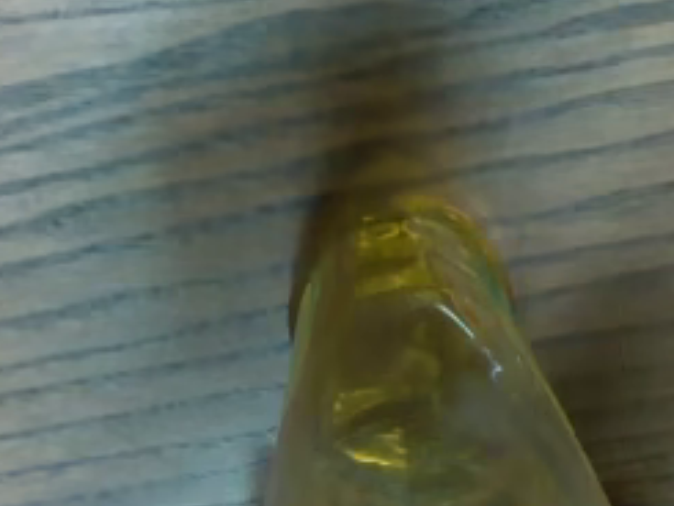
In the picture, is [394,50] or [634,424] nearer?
[394,50]

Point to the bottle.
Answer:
(400, 474)

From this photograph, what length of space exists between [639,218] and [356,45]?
2.71 inches

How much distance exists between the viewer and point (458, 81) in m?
0.176

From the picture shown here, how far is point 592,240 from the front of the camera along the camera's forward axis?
0.604ft

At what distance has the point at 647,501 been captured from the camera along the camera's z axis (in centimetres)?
20.1

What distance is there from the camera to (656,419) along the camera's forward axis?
0.195m

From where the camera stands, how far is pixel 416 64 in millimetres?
175

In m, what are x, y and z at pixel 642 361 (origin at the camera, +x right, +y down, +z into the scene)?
(0.068, 0.024, 0.191)

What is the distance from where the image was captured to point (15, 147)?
0.182 meters

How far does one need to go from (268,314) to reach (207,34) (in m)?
0.058

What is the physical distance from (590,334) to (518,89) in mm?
56

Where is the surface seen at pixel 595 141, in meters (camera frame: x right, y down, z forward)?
(0.053, -0.023, 0.178)

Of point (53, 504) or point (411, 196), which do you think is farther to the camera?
point (53, 504)

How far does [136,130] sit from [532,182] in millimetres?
80

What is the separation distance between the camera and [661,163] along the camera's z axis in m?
0.179

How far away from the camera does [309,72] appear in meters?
0.176

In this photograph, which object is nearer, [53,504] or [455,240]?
[455,240]
